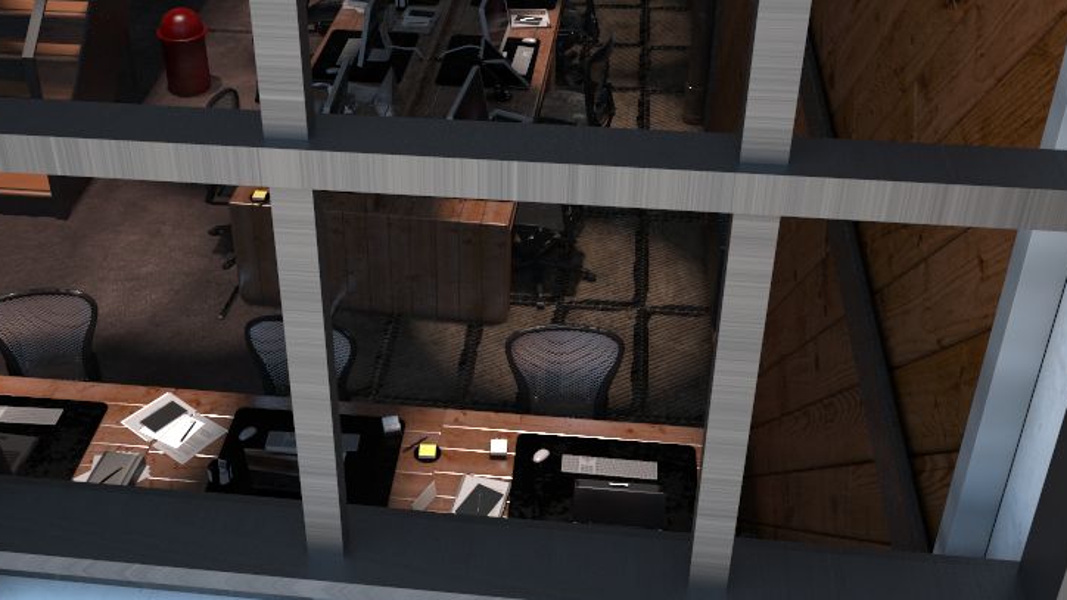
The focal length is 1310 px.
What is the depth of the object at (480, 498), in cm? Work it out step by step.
Edges: (455, 494), (507, 499)
Actual span ≈ 23.3 cm
Span in the image = √((507 - 455)² + (499 - 494)²) = 52 px
Depth = focal length × actual span / span in the image = 1310 × 23.3 / 52 = 587.0 cm
